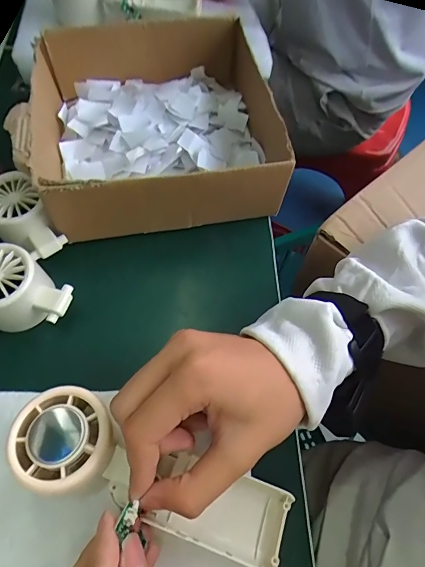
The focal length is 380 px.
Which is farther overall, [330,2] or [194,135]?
[330,2]

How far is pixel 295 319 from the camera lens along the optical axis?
0.24 metres

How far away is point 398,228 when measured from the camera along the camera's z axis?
29.8cm

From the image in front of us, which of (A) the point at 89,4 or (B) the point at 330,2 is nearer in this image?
(A) the point at 89,4

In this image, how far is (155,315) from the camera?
0.38 metres

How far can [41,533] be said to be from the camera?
0.23 m

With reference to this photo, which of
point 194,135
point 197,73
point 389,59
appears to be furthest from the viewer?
point 389,59

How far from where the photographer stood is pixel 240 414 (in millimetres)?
201

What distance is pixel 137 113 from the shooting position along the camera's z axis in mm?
357

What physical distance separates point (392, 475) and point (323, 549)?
0.319 feet

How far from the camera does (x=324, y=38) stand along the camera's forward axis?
22.32 inches

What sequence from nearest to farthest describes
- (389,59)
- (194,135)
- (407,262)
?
(407,262)
(194,135)
(389,59)

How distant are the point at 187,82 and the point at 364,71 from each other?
34.6 cm

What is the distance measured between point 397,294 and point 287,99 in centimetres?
52.7

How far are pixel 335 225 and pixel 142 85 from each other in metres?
0.24

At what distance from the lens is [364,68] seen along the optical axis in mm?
576

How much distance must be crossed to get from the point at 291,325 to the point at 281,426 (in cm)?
6.2

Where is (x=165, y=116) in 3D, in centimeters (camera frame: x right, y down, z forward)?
(-4.5, -16.0, 36.3)

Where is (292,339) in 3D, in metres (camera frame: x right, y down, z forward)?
(0.049, 0.035, 0.233)

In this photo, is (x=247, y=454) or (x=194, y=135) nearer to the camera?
(x=247, y=454)

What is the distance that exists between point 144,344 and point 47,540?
17.6 cm

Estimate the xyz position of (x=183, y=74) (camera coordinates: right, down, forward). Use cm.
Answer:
(-3.2, -22.8, 41.2)

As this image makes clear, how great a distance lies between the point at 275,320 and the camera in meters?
0.25
